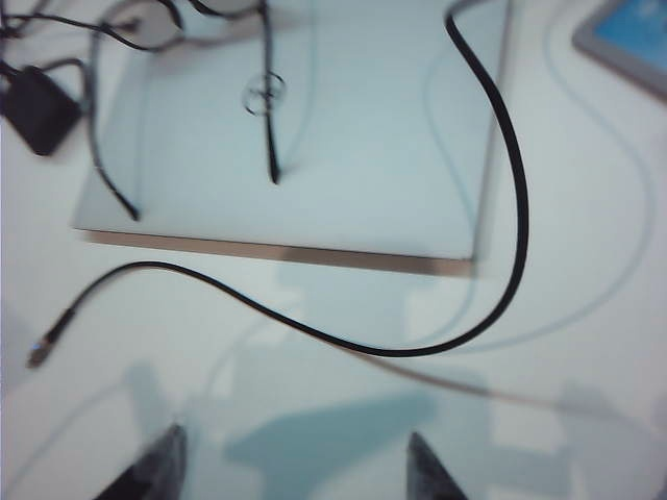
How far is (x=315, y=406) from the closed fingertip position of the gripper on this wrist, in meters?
0.163

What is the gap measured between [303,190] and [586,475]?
0.649 ft

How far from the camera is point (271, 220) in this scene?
28.6cm

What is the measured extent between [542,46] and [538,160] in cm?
7.0

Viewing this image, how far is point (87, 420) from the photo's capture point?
1.029ft

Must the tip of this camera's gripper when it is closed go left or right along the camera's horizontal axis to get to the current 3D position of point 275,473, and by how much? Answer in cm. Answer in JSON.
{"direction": "left", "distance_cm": 2.5}

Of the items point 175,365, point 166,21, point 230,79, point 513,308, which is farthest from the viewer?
point 166,21

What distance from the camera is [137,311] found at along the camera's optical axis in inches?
12.73

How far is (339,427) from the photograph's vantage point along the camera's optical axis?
9.58 inches

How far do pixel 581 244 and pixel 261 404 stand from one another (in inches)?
7.29

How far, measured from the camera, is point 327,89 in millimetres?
297

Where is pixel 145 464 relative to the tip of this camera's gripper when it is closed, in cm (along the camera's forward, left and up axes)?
(-1.5, 2.4, 0.0)

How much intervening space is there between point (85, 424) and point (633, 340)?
321 millimetres

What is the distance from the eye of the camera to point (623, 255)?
21.5 centimetres

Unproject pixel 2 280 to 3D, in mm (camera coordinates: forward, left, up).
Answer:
(394, 279, -27)

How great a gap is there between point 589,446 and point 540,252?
0.087 meters

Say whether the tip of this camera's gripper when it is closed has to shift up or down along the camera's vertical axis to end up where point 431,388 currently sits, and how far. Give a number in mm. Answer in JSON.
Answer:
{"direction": "down", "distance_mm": 31}

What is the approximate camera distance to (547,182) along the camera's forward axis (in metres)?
0.238

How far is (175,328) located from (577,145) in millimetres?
256

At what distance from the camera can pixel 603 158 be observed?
231 millimetres

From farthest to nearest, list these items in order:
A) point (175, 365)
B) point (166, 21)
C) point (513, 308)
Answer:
point (166, 21)
point (175, 365)
point (513, 308)

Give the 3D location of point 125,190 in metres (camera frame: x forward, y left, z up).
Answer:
(0.346, 0.156, 0.042)

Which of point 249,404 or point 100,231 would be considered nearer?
point 249,404

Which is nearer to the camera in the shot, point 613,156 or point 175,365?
point 613,156

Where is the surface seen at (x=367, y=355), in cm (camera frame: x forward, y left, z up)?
(24.8, -1.5, -5.6)

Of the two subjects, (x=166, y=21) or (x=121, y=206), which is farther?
(x=166, y=21)

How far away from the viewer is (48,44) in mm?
477
